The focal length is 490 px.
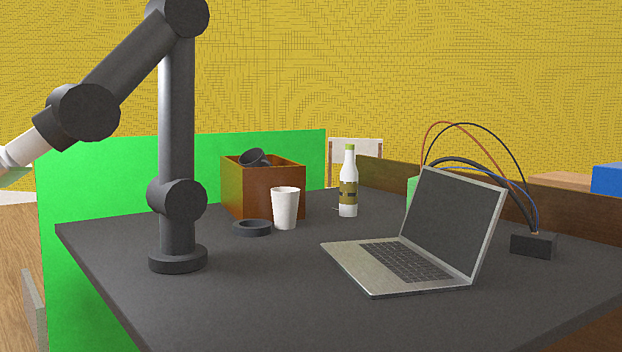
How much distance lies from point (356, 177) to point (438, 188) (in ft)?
1.283

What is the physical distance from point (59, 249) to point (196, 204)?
0.904 meters

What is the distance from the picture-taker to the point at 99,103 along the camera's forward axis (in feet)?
2.693

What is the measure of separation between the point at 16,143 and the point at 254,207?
2.388ft

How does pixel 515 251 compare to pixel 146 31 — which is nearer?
pixel 146 31

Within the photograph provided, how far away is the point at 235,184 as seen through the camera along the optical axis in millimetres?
1509

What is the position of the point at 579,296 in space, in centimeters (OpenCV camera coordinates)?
(53.3, 23.9, 96.6)

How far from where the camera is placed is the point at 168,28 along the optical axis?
3.154ft

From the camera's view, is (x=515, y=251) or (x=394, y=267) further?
(x=515, y=251)

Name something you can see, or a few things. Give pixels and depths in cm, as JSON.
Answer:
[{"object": "laptop", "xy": [427, 240], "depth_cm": 117.8}, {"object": "cup", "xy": [284, 207], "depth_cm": 138.5}, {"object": "bottle", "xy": [348, 184], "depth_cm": 153.9}]

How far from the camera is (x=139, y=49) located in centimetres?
91.2

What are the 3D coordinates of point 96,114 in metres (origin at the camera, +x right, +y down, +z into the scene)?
(-0.362, -0.103, 0.821)

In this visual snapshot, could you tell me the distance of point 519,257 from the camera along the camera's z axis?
1197 millimetres

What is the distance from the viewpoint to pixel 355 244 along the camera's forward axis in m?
1.237

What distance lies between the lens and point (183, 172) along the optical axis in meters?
1.044

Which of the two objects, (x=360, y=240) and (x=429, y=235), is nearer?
(x=429, y=235)

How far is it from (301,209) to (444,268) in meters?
0.551

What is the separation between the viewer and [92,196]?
172.2 centimetres
